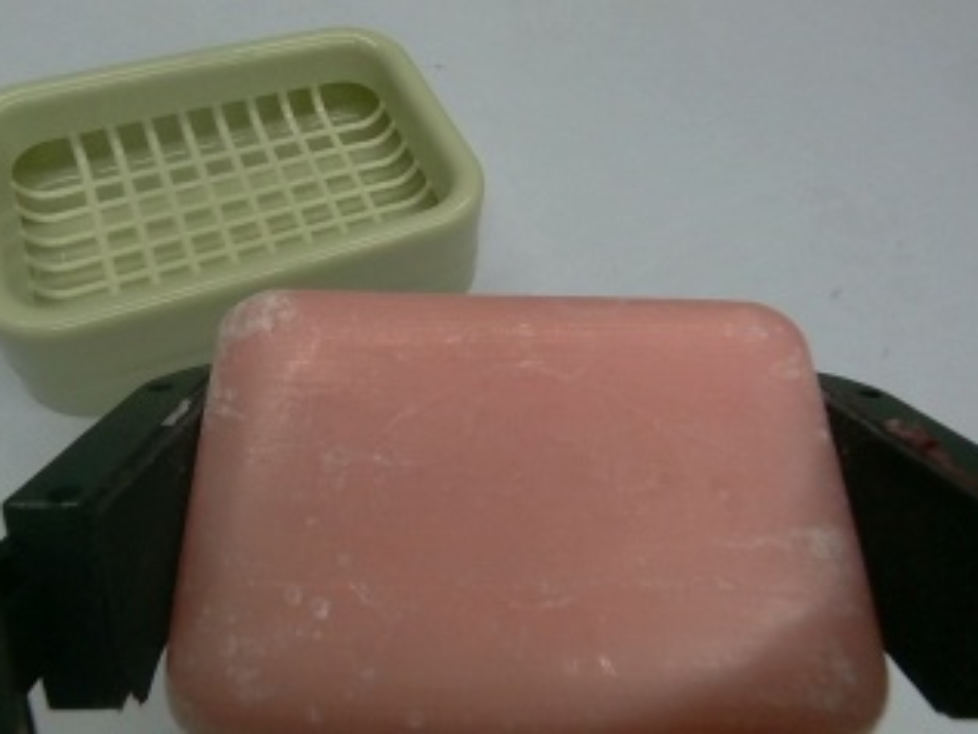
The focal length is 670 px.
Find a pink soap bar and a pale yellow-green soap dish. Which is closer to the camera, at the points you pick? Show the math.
Pink soap bar: pixel (522, 541), depth: about 6.8 cm
Pale yellow-green soap dish: pixel (183, 183), depth: about 18.1 cm
Comparison: 6.8 < 18.1
Closer: pink soap bar
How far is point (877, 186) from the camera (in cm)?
23.0
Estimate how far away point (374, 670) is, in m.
0.063
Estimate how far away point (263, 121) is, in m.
0.201
